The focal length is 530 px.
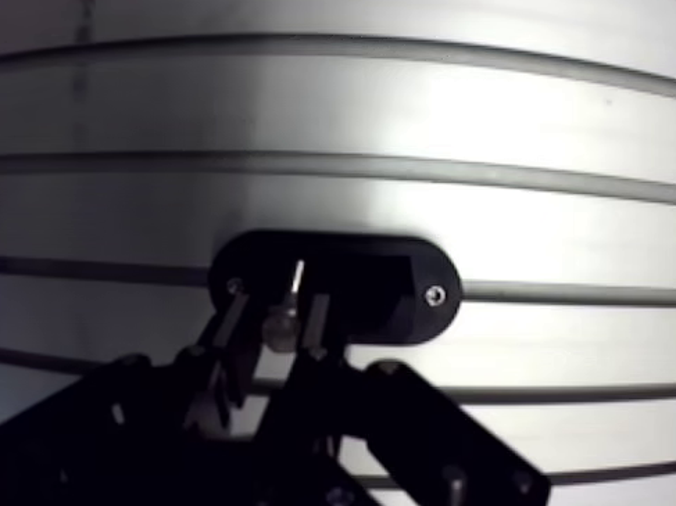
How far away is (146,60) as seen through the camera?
0.209 m

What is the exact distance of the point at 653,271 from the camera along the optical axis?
21.7cm

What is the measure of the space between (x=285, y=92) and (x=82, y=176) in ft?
0.328

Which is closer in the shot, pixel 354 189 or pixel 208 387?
pixel 208 387

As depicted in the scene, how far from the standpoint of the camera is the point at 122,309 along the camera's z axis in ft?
0.761

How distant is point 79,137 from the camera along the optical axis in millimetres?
216

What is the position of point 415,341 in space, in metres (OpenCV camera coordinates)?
(0.031, 0.036, 0.213)

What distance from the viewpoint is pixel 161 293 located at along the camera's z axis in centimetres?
22.9

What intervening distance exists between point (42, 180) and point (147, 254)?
0.215 feet

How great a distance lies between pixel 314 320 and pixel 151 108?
0.122m

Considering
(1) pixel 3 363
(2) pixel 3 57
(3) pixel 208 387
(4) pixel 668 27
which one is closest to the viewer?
(3) pixel 208 387

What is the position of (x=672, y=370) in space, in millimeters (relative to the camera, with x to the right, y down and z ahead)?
(168, 59, 225)

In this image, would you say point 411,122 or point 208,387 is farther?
point 411,122

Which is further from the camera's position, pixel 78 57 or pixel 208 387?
pixel 78 57

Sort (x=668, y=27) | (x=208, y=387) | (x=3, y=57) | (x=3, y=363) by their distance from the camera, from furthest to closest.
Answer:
(x=3, y=363)
(x=3, y=57)
(x=668, y=27)
(x=208, y=387)

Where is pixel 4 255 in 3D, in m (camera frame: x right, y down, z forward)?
(-0.168, 0.000, 0.230)

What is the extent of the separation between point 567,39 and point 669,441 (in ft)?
0.701

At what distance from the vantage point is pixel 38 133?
0.217 meters

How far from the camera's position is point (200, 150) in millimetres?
216

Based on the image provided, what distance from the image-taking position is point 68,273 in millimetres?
235

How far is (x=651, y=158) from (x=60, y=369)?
11.98 inches

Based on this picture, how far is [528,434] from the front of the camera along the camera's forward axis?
0.235m

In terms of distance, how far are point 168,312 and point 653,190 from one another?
231mm
